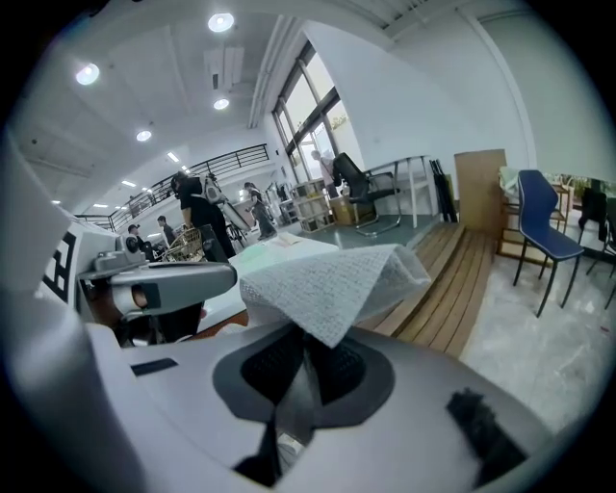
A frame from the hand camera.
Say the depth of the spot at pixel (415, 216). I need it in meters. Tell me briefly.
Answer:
Somewhere near 1.31 m.
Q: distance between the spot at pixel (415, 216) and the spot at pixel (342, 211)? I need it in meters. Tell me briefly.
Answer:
It's about 1.15 m.
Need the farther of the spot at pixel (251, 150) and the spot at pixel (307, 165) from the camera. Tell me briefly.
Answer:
The spot at pixel (251, 150) lies farther out.
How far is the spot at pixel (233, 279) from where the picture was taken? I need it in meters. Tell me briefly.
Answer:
Roughly 0.12 m.
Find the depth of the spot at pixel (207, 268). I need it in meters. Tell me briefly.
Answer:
Roughly 0.10 m from the viewpoint.
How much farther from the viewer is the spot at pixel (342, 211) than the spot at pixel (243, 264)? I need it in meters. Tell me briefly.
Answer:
Just about 1.77 m.
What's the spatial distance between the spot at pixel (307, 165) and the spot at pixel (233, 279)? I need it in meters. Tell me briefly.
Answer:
approx 4.83 m
